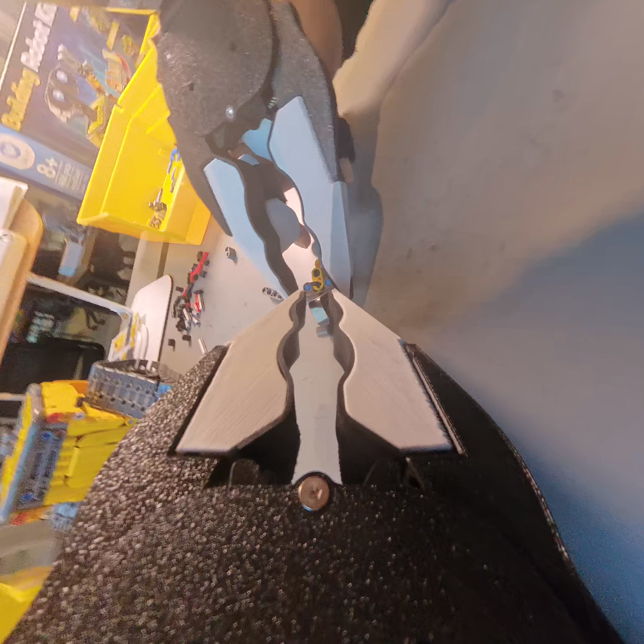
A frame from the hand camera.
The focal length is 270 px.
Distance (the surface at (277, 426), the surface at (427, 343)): 10 cm.
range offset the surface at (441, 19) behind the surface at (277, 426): 11 cm.
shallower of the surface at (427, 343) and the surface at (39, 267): The surface at (427, 343).
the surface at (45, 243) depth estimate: 175 cm.
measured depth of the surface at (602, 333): 10 cm.
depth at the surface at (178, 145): 16 cm.
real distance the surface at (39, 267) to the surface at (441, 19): 244 cm.
